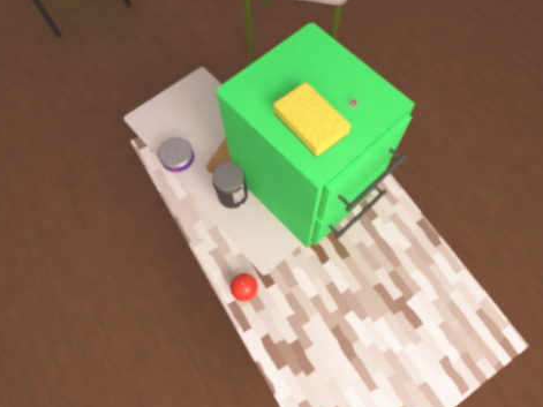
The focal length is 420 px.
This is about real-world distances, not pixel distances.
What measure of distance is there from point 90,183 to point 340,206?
4.415ft

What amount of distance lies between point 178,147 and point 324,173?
19.58 inches

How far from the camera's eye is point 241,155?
890 mm

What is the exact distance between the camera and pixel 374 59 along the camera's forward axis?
2.084 meters

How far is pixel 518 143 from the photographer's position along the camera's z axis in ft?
6.188

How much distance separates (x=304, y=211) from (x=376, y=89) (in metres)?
0.263

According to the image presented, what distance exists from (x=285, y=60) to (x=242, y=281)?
45.8 centimetres

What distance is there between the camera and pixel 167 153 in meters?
1.051

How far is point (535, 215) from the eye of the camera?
1.751 meters

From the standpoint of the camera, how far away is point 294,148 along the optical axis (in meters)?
0.704

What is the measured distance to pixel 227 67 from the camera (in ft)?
6.811

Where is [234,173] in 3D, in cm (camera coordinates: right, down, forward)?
(-8.1, -6.7, 94.1)

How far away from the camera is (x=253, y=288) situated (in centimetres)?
90.7

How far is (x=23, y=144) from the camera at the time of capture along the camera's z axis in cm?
192.8

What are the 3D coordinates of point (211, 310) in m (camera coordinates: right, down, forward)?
(-0.225, 0.406, 1.636)

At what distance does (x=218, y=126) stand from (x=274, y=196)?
0.322 metres

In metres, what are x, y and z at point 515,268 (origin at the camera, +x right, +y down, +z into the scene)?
(0.999, 0.264, 1.667)
